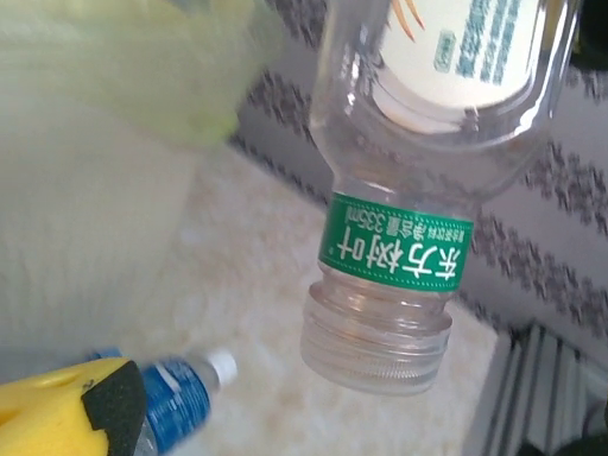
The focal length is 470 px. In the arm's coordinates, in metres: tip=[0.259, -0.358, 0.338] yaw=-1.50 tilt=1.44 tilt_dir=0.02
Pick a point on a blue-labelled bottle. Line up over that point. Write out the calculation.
Blue-labelled bottle: pixel (177, 405)
Where the gripper would land: below the image
Gap right in the image ~ -0.037 m
Gap up in the image ~ 0.138 m
Image right, in the arm's axes = (cos(yaw), sin(yaw)) = (cos(-1.50), sin(-1.50)) = (0.071, -0.997)
Image up, in the arm's axes = (-sin(yaw), cos(yaw)) = (0.997, 0.071)
Move = gap right * image right + gap up * image up = -0.037 * (0.071, -0.997) + 0.138 * (0.997, 0.071) = (0.135, 0.047) m
Goal = tip + move = (0.259, -0.358) + (0.135, 0.047) = (0.394, -0.311) m
Distance to move = sqrt(0.135**2 + 0.047**2) = 0.143 m
Lined up to begin with (within 0.02 m)? 0.143 >= 0.02, so no
